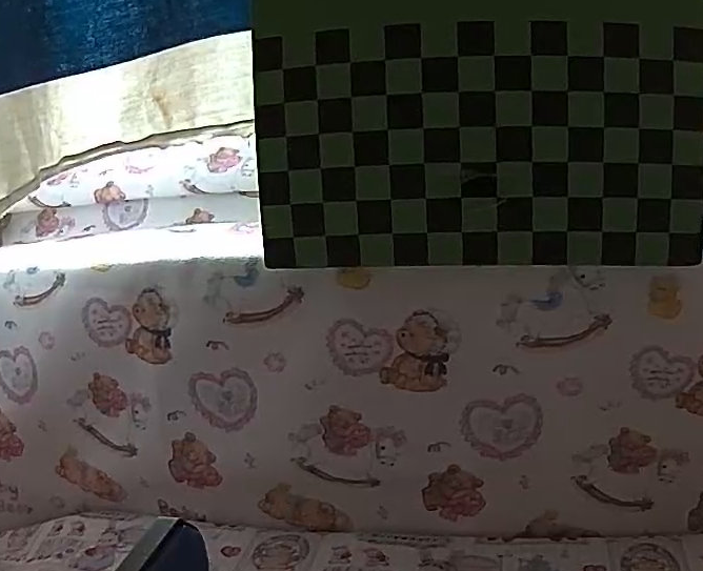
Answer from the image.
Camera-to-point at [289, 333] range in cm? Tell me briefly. The point at [289, 333] sits about 28.8 cm away.
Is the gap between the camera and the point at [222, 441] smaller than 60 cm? yes
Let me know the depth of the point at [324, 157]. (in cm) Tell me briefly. Depth: 24.3 cm.
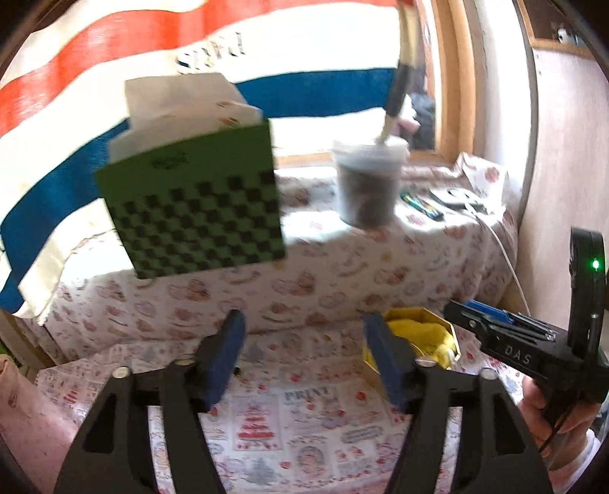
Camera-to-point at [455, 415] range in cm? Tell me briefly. The point at [455, 415] sits about 18.0 cm away.
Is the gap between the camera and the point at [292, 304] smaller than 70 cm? yes
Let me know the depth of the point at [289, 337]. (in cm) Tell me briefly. Depth: 31.5 cm.
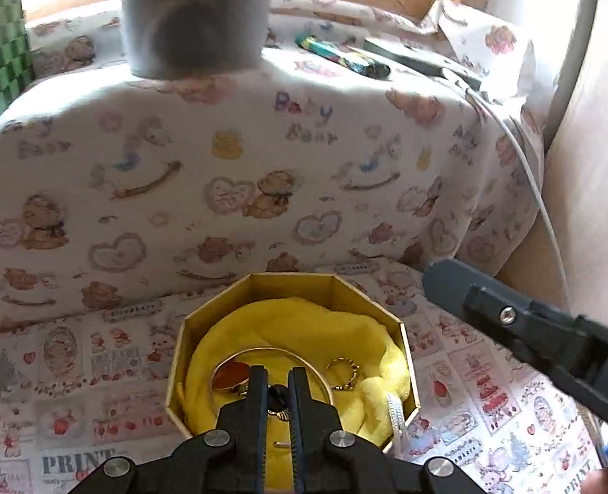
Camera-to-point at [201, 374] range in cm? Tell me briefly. The point at [201, 374] sits about 14.9 cm away.
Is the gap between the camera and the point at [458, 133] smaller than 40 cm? yes
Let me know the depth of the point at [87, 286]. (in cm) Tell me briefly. Depth: 17.1 cm.
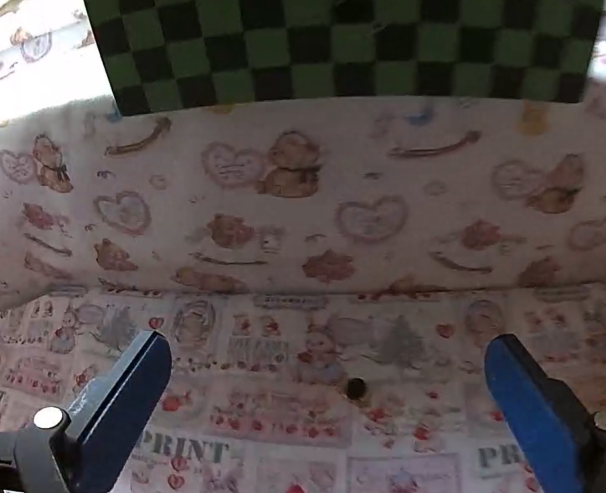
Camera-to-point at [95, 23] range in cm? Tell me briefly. The point at [95, 23] sits about 10.2 cm away.
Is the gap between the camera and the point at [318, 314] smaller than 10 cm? no
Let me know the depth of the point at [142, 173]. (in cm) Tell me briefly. Depth: 17.7 cm.
